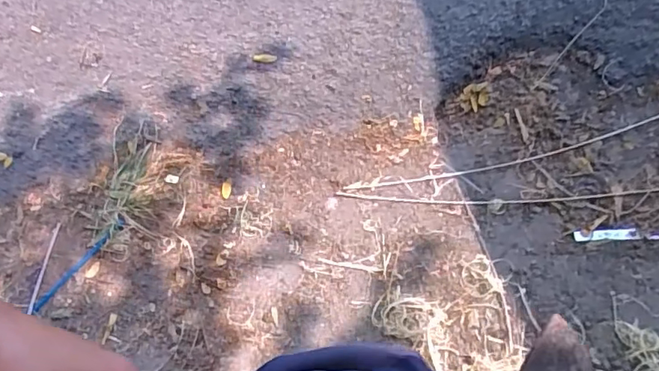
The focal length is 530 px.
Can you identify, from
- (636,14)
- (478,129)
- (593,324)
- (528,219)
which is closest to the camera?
(593,324)

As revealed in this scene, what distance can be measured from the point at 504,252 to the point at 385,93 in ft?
1.41

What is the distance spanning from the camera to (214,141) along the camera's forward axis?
114.2 centimetres

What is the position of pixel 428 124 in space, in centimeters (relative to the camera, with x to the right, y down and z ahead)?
(21.7, -13.6, 120.1)

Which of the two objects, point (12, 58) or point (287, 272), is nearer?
point (287, 272)

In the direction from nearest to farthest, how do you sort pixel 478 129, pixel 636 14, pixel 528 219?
pixel 528 219 → pixel 478 129 → pixel 636 14

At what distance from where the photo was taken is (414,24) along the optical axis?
130.2 cm

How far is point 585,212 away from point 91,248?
3.183ft

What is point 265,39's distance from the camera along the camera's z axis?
4.226ft

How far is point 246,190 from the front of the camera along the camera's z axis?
109.5 centimetres

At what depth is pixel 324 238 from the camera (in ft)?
3.39

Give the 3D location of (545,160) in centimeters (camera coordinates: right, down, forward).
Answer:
(45.1, -5.1, 116.1)

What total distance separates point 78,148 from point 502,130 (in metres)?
0.94

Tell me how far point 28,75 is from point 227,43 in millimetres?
490

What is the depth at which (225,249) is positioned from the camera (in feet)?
3.30

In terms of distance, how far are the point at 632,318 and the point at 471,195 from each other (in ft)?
1.13

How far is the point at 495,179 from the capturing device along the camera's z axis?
113.5 cm

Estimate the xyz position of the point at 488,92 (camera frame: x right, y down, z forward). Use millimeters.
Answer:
(363, -213, 1261)

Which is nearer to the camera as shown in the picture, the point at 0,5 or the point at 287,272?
the point at 287,272

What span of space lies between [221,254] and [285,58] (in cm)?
51.4

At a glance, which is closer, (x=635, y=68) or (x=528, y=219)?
(x=528, y=219)

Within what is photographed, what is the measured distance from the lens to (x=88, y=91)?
3.899ft

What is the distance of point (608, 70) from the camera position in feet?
4.22
